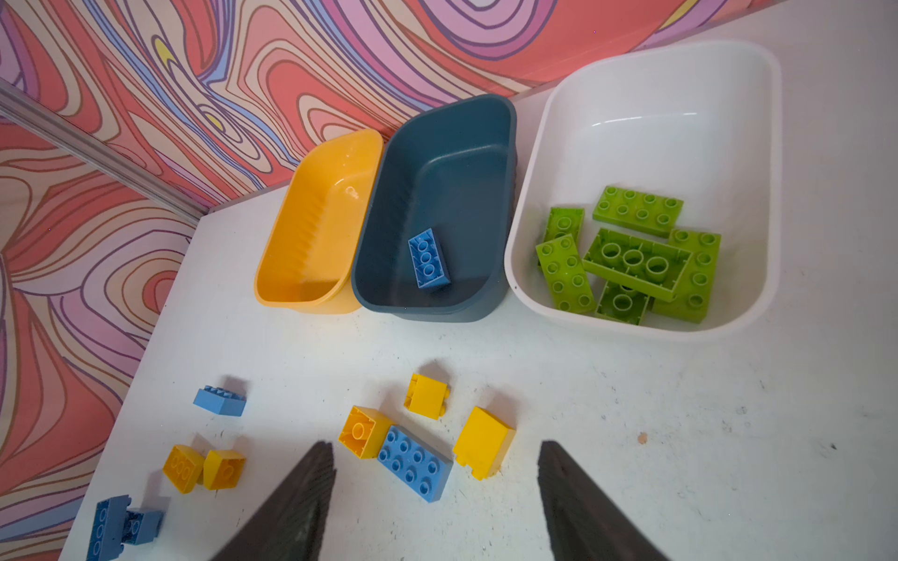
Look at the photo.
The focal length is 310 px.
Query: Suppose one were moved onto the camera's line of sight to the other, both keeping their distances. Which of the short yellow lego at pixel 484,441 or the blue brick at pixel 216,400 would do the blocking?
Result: The short yellow lego
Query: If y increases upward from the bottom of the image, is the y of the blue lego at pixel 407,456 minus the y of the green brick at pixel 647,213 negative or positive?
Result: Negative
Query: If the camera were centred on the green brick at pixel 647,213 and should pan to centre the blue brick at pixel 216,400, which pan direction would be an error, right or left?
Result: Right
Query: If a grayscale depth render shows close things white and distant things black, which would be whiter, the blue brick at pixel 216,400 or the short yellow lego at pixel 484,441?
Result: The short yellow lego
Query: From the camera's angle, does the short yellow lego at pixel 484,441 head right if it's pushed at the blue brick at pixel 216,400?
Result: No
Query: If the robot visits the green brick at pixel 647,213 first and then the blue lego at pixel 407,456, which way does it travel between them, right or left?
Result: Left
